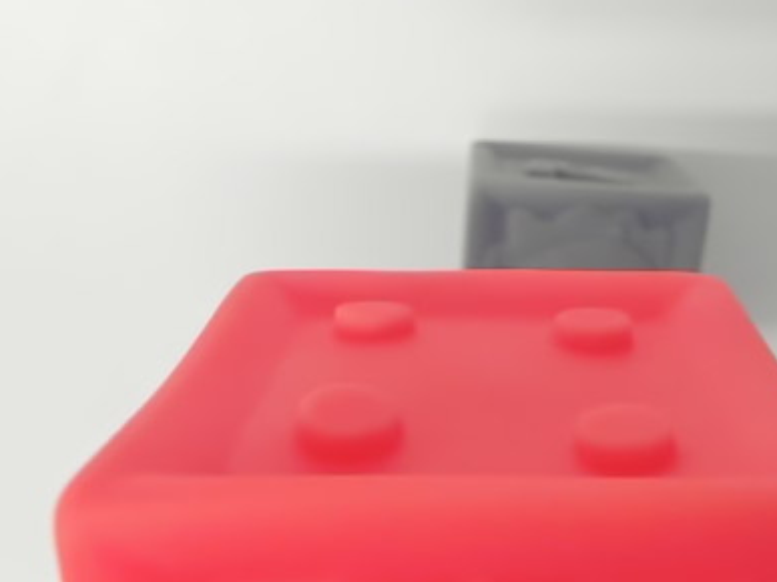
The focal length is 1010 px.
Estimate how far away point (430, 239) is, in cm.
28.4
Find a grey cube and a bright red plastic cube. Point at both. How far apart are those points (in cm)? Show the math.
Grey cube: pixel (551, 205), depth ≈ 22.9 cm
Bright red plastic cube: pixel (448, 524), depth ≈ 6.8 cm
Difference across the image ≈ 4.0 cm
Depth difference = 22.9 - 6.8 = 16.1 cm
Distance = √(difference across the image² + depth difference²) = √(4.0² + 16.1²) = 16.6 cm
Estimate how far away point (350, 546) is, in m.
0.068
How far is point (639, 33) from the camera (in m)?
0.268
